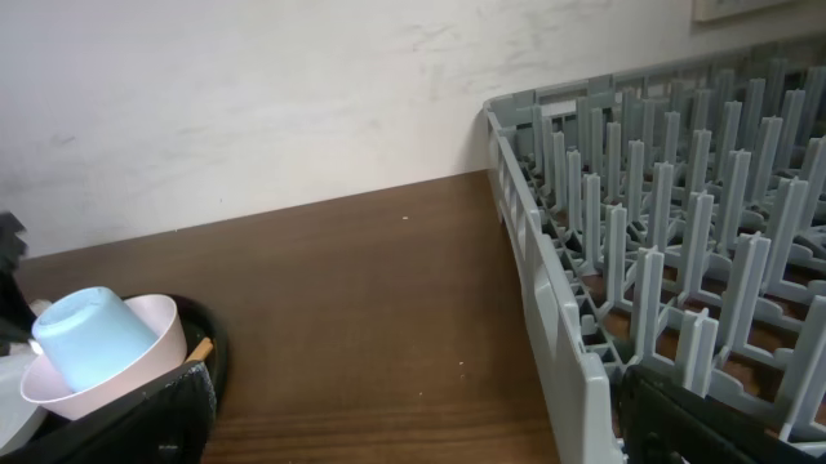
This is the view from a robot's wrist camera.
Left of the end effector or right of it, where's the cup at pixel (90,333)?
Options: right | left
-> left
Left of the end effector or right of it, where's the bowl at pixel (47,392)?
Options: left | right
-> left
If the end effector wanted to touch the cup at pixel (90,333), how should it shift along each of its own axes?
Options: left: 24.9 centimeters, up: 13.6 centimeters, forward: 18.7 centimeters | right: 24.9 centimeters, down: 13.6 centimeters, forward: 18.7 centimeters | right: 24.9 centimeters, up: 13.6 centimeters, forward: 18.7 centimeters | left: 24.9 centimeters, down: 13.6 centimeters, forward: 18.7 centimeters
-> left: 24.9 centimeters, down: 13.6 centimeters, forward: 18.7 centimeters
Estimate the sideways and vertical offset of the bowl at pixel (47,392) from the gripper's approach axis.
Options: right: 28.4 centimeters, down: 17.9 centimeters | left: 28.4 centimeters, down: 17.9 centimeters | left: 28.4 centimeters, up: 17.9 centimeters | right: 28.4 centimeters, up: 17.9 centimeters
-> left: 28.4 centimeters, down: 17.9 centimeters
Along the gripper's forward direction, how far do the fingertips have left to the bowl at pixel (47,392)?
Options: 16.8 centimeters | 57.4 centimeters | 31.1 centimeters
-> 16.8 centimeters
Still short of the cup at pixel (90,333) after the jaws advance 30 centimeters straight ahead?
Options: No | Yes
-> No
